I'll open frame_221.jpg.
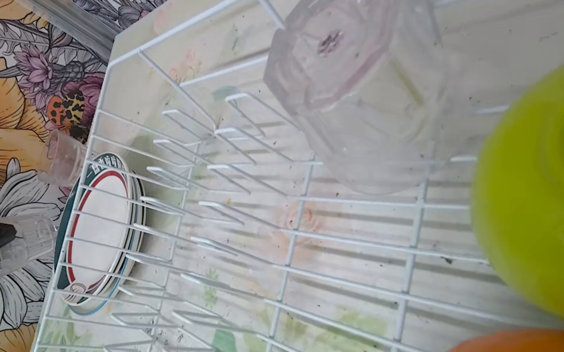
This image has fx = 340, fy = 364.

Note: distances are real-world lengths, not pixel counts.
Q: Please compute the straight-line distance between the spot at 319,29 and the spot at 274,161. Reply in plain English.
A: My estimate is 15.6 cm.
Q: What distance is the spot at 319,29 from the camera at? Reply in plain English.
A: About 18.3 cm.
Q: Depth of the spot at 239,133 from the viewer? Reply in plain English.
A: That's 36.8 cm.
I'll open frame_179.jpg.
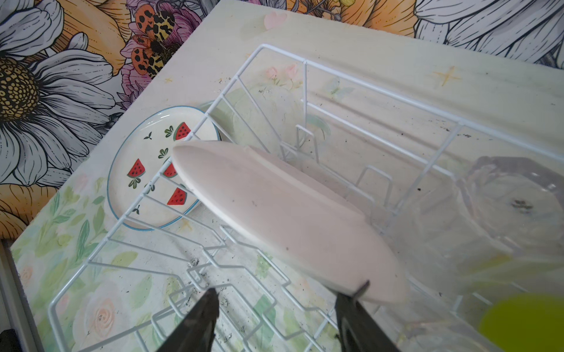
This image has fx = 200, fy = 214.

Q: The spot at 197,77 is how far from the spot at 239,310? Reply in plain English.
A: Around 41.8 cm.
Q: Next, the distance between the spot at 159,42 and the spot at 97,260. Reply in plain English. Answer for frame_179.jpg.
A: The distance is about 47.9 cm.
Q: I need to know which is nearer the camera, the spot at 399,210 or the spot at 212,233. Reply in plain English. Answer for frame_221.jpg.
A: The spot at 399,210.
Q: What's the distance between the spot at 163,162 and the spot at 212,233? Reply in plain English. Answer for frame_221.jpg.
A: It comes to 14.9 cm.
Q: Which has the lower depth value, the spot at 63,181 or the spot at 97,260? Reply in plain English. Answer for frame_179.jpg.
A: The spot at 97,260 is nearer.
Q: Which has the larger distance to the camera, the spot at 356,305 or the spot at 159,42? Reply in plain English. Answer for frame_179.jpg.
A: The spot at 159,42, I'd say.
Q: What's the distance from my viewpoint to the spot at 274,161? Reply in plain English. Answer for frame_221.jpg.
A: 32.8 cm.
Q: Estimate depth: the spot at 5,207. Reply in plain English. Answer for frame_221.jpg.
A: About 55.9 cm from the camera.
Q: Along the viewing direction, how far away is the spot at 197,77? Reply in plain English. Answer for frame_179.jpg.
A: Maybe 41.8 cm.
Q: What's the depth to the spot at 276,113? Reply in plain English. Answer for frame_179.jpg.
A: Around 33.2 cm.
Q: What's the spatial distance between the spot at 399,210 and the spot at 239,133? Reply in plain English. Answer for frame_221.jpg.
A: About 18.2 cm apart.
